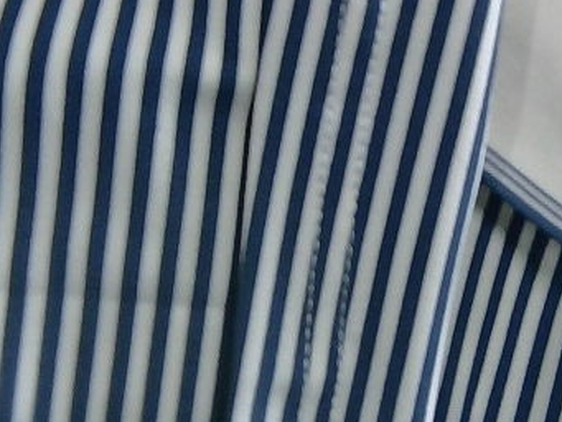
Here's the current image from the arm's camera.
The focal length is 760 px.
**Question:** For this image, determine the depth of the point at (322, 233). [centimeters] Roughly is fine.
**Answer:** That's 14 cm.

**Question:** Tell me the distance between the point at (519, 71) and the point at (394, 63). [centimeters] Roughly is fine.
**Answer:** About 3 cm, straight-line.

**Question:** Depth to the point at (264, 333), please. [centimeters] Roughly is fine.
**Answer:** I'd say 14 cm.

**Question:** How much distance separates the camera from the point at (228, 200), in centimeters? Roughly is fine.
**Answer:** 14 cm from the camera.

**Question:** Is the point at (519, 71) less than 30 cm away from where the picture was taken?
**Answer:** Yes

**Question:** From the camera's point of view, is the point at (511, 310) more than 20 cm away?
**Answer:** No

